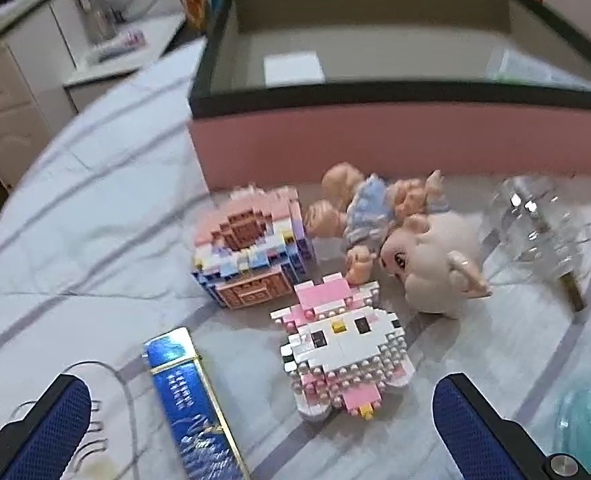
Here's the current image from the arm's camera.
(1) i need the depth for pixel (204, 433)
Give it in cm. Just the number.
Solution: 12.8
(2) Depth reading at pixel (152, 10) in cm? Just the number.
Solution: 119.4
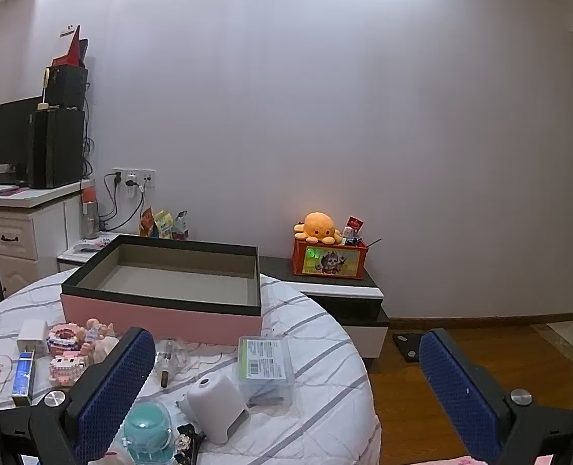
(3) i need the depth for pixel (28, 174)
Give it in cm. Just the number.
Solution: 108.9
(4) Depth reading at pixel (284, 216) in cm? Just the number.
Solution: 157.8
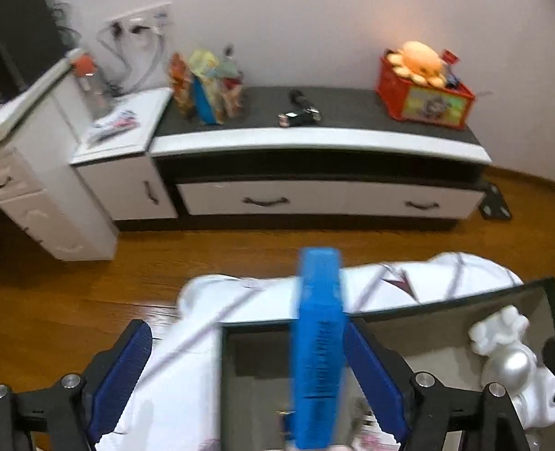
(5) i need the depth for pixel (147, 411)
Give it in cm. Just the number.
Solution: 15.2
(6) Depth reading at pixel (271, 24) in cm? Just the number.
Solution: 78.3
